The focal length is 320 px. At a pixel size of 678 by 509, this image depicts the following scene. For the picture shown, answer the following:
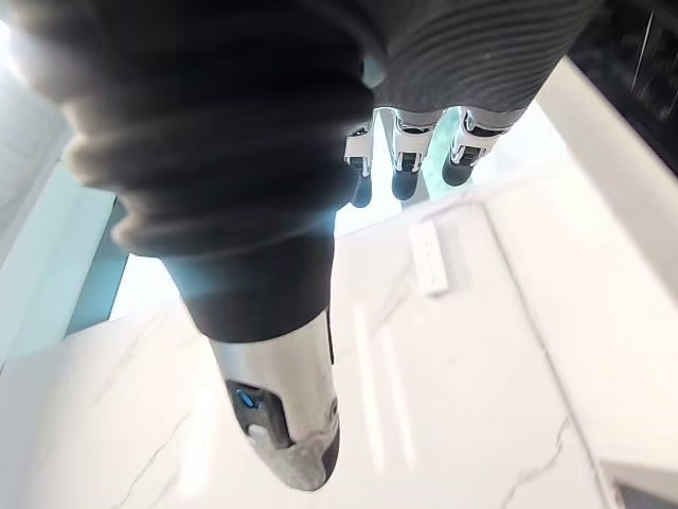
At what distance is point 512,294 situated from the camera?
709mm

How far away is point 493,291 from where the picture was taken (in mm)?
727

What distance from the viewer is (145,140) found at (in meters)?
0.044

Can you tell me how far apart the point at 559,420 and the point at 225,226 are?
2.392 feet

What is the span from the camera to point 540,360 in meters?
0.634

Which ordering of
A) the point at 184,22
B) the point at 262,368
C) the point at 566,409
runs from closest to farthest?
the point at 184,22 → the point at 262,368 → the point at 566,409

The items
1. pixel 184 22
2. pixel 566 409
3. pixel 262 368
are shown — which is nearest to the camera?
pixel 184 22

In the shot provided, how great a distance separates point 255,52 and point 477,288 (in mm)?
789

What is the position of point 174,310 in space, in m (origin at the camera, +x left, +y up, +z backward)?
(0.598, -0.162, -1.227)

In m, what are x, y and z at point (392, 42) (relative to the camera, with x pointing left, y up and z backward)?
(-0.012, 0.043, -0.061)

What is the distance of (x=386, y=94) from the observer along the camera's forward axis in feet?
0.296

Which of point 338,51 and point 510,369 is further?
point 510,369

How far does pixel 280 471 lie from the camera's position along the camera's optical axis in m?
0.073

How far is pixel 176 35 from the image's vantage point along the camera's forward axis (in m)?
0.039

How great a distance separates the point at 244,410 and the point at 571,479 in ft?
2.297

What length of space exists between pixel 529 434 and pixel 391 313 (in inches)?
14.14

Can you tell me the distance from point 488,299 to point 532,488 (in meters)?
0.353

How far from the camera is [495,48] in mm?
72

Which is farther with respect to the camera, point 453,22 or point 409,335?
point 409,335

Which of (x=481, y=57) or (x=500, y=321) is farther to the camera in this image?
(x=500, y=321)

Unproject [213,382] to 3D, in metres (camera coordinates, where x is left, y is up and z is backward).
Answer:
(0.354, -0.344, -0.967)

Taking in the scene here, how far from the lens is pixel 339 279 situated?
932 millimetres

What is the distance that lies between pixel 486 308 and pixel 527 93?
703 millimetres
